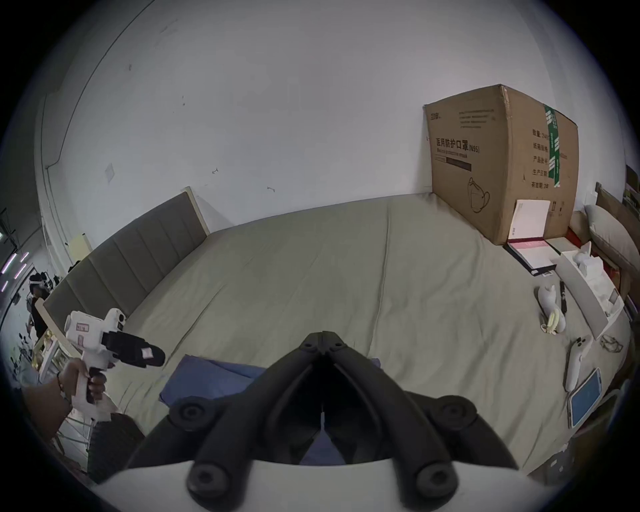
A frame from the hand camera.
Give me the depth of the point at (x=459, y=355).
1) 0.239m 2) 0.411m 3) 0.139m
1
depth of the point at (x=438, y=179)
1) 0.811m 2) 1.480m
1
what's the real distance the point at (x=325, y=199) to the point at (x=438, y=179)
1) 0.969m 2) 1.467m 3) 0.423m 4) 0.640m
4
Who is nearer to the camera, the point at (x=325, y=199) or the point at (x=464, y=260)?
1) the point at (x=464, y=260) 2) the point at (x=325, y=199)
1
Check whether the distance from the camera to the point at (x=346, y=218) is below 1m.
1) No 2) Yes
2
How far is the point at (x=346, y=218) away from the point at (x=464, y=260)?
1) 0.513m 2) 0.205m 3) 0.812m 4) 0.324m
1
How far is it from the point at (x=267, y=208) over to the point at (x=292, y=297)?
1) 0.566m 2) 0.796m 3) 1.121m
2
